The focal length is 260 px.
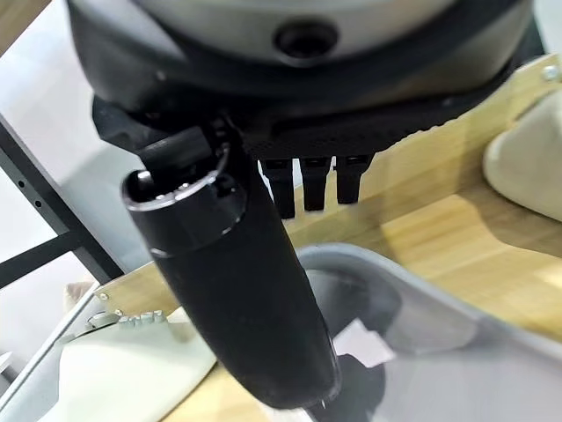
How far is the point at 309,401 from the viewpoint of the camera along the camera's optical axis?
3.52 inches

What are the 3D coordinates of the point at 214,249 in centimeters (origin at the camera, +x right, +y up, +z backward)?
(-1.5, -0.9, -6.1)

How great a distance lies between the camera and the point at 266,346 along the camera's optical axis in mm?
76

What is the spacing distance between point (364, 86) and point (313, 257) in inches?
6.15

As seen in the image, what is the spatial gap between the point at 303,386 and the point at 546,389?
0.10 metres

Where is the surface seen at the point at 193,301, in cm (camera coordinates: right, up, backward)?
(-2.2, -2.3, -6.6)

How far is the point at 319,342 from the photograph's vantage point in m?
0.09

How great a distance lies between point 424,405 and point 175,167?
0.505ft

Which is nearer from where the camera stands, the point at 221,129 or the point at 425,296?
the point at 221,129

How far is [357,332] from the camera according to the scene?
163 mm

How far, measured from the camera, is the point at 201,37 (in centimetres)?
4.4

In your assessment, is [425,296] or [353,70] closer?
[353,70]

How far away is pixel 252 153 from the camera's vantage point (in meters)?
0.07

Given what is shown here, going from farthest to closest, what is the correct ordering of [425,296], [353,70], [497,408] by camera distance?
[425,296]
[497,408]
[353,70]

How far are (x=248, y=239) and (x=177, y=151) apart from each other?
2.5cm

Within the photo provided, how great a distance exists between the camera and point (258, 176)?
67mm

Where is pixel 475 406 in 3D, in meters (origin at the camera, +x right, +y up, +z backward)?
(0.086, -0.087, -0.115)

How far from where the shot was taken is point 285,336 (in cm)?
7.7

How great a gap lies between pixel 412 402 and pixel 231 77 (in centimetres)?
16.2

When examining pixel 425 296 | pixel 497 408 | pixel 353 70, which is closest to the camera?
pixel 353 70

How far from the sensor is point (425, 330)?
0.499 ft

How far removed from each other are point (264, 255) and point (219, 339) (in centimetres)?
2.8

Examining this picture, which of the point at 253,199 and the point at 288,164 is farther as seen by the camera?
the point at 288,164
